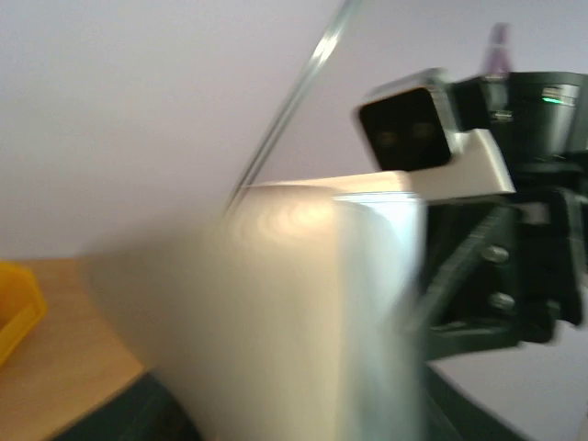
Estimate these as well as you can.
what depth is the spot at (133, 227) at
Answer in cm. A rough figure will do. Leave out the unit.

77

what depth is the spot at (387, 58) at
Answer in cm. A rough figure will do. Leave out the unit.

82

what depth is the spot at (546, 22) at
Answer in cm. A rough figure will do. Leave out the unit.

69

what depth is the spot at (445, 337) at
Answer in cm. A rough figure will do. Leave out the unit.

13

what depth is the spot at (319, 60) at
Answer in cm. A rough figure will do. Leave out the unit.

88

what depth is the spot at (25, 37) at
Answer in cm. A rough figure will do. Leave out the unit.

45

